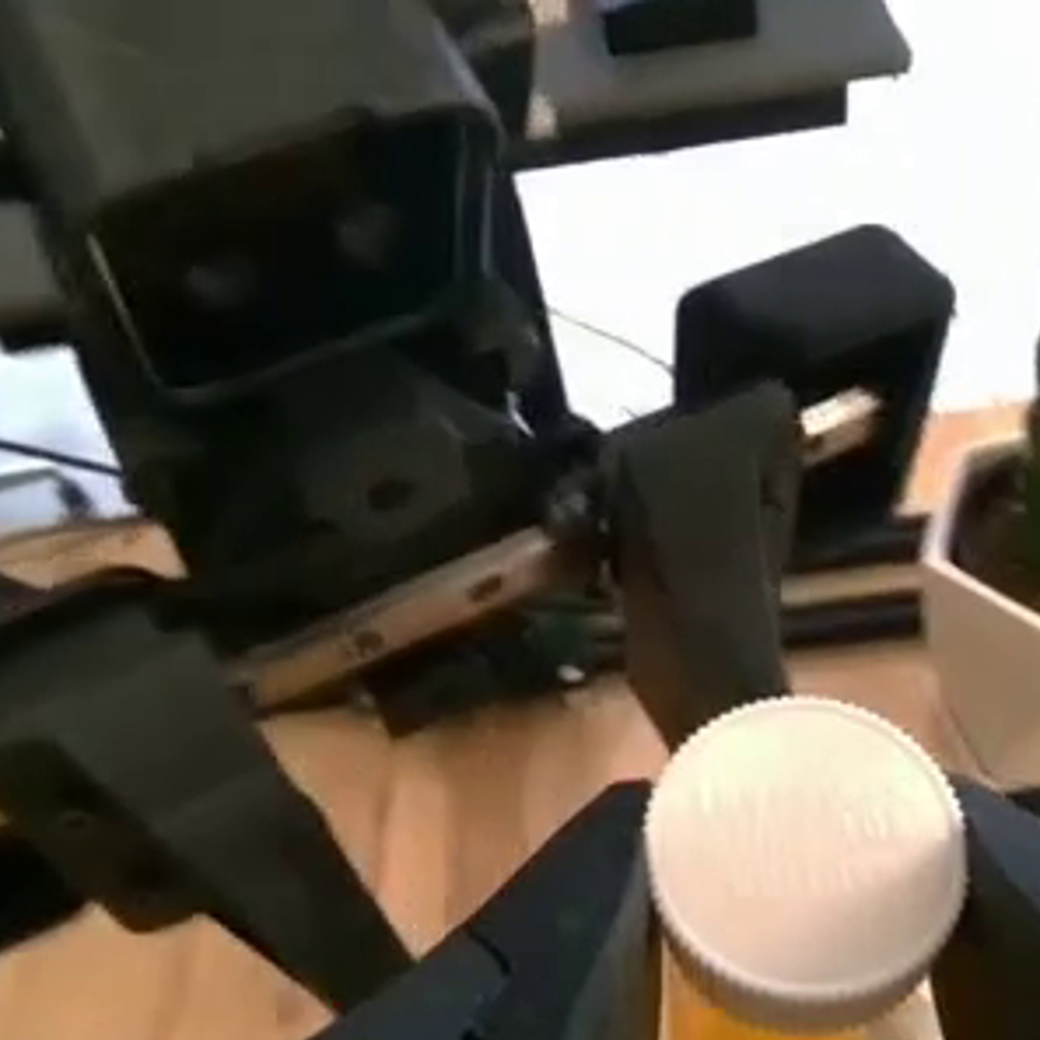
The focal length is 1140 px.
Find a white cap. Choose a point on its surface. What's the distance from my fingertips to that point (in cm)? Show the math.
Where the fingertips would meet: pixel (797, 825), depth ≈ 10.9 cm
White cap: pixel (803, 821), depth ≈ 9.1 cm
Forward = object depth - fingertip depth = 9.1 - 10.9 = -1.8 cm
Right of the fingertips ≈ -0.1 cm
Down from the fingertips ≈ -0.3 cm
Straight-line distance = √(forward² + right² + down²) = √((-1.8)² + (-0.1)² + (-0.3)²) = 1.8 cm
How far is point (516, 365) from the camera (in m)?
0.17
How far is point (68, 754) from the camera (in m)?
0.13
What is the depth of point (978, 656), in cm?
46.7
